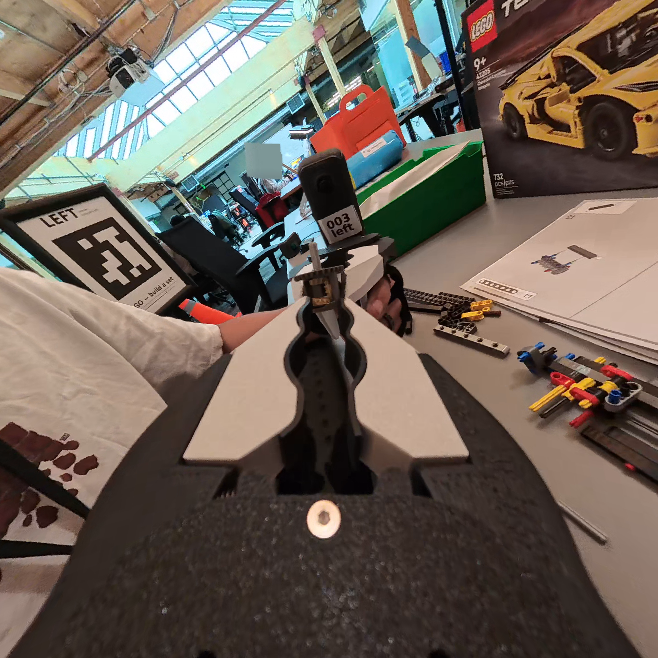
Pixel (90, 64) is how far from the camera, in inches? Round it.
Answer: 142 in
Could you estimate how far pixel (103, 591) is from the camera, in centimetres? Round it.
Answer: 4 cm
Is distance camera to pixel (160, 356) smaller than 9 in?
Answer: no
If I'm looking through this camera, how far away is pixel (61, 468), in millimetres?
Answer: 222 mm
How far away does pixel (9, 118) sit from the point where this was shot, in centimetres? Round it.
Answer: 361 cm
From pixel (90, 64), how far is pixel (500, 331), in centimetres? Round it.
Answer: 583 cm
